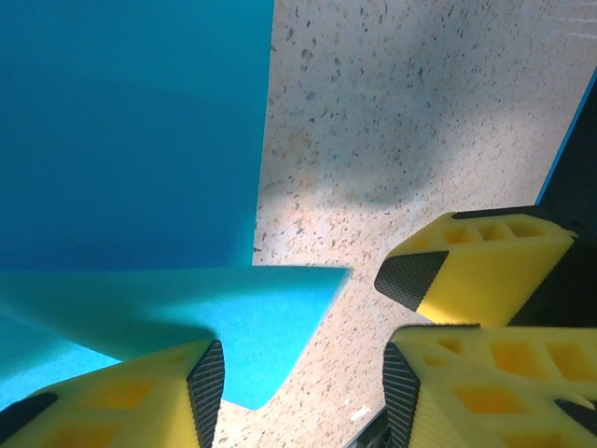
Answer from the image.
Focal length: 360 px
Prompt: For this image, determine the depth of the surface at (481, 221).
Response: 13.6 cm.

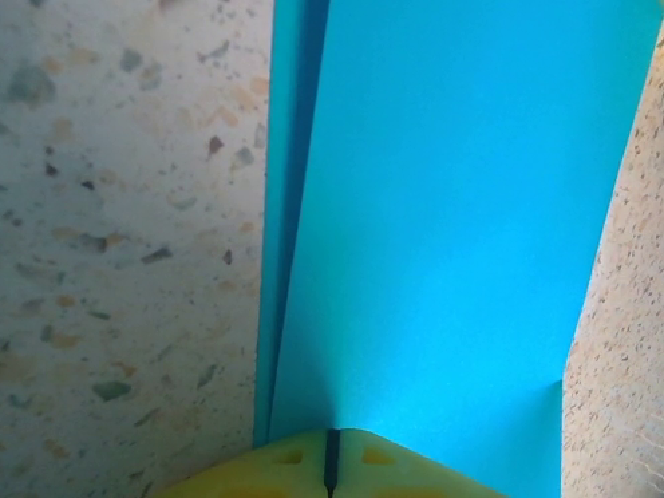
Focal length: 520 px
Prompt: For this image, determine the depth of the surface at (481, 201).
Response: 9.4 cm.

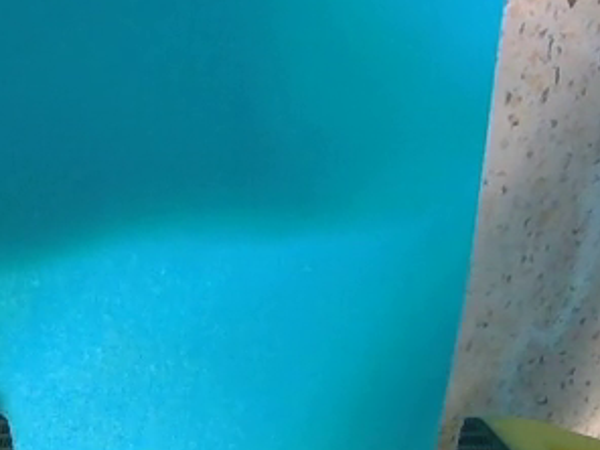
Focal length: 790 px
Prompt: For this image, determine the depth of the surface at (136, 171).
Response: 8.7 cm.

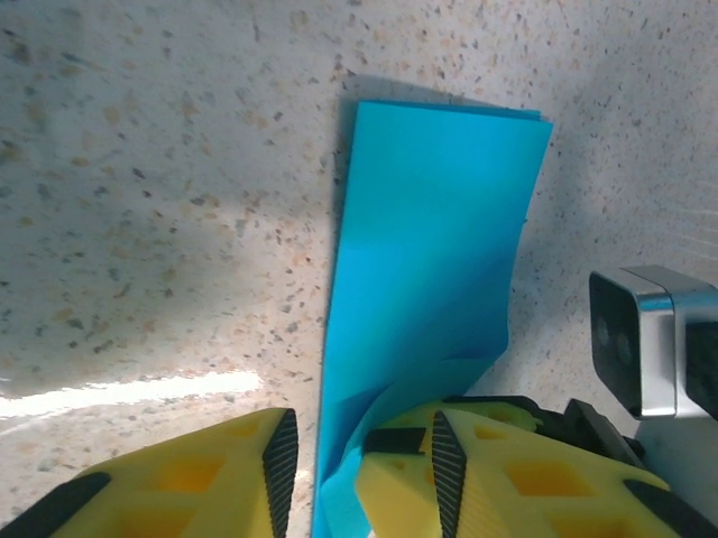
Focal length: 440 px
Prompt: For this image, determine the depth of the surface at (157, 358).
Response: 10.4 cm.

